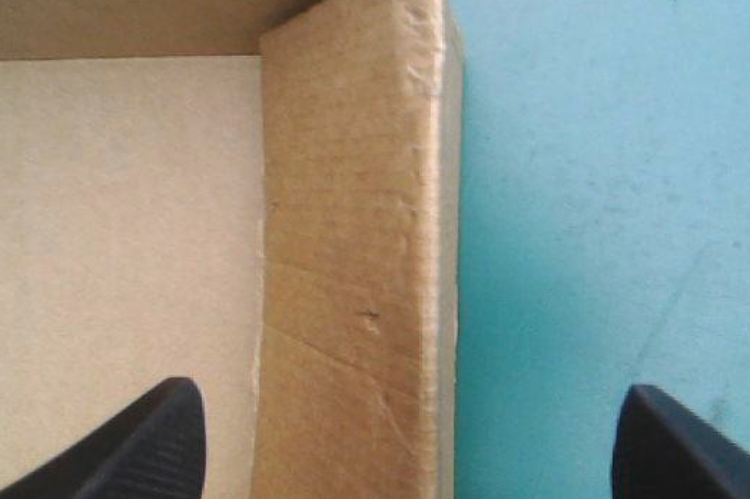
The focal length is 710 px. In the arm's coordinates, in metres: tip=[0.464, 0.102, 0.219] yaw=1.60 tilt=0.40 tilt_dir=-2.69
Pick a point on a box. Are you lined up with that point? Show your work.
Box: pixel (176, 200)
Going straight down, the gripper lands at: (466, 335)
Error right in the image ~ -0.111 m
Error up in the image ~ 0.046 m
Image right, in the arm's axes = (cos(yaw), sin(yaw)) = (cos(1.60), sin(1.60)) = (-0.029, 1.000)
Image up, in the arm's axes = (-sin(yaw), cos(yaw)) = (-1.000, -0.029)
Move = error right * image right + error up * image up = -0.111 * (-0.029, 1.000) + 0.046 * (-1.000, -0.029) = (-0.043, -0.112) m
Goal = tip + move = (0.464, 0.102) + (-0.043, -0.112) = (0.421, -0.010) m
Length of the move = sqrt((-0.043)**2 + (-0.112)**2) = 0.120 m
Lined up (within 0.02 m)? 0.120 >= 0.02, so no
